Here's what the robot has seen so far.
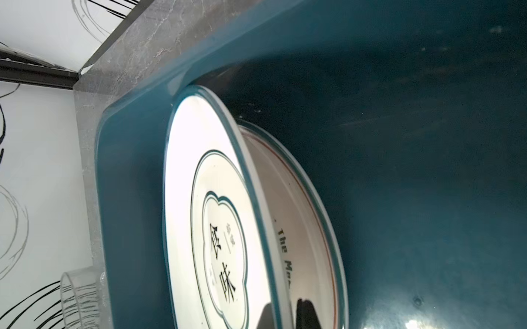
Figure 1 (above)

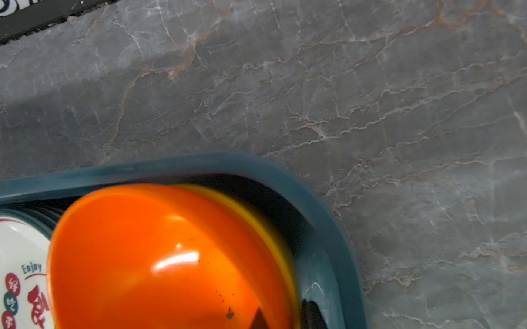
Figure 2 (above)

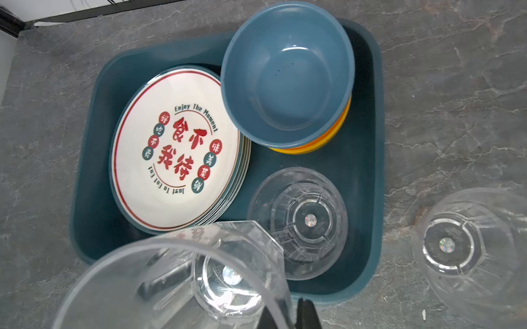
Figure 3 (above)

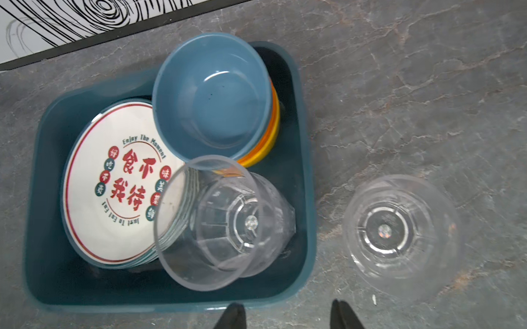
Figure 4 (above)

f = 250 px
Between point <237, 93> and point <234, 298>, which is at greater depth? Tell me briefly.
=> Point <237, 93> lies farther out.
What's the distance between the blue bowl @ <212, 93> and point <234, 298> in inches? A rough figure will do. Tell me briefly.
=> Roughly 8 in.
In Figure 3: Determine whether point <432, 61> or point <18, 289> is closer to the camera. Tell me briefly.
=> It's point <432, 61>.
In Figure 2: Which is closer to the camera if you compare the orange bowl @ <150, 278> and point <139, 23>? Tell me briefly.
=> Pretty sure it's the orange bowl @ <150, 278>.
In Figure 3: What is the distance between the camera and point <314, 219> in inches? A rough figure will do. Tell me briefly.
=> Point <314, 219> sits about 11 in away.
